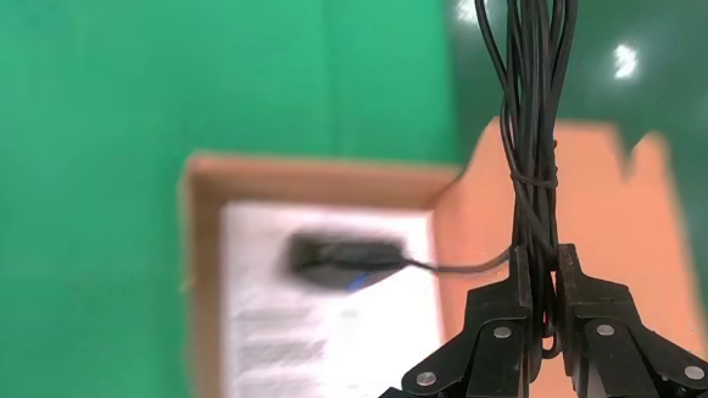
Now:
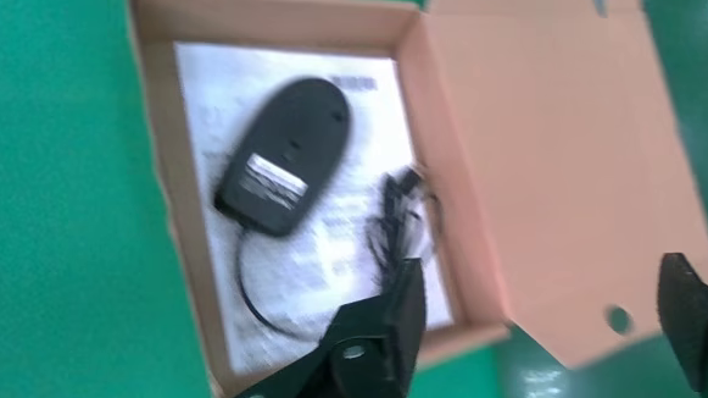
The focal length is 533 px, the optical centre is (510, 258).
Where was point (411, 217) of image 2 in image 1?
hidden
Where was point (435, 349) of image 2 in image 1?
out of view
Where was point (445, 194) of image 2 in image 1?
hidden
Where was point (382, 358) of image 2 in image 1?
on the gripper
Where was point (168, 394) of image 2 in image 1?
out of view
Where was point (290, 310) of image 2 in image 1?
out of view
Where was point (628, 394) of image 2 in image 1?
out of view
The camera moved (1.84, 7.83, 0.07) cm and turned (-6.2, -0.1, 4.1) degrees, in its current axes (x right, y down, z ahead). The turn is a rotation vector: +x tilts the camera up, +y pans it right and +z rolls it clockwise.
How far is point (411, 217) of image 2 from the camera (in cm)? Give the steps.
Match in image 1: hidden, so can't triangulate
Estimated depth ~ 38.7 cm
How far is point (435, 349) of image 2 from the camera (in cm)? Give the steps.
Match in image 1: out of view, so can't triangulate
Estimated depth ~ 35.1 cm
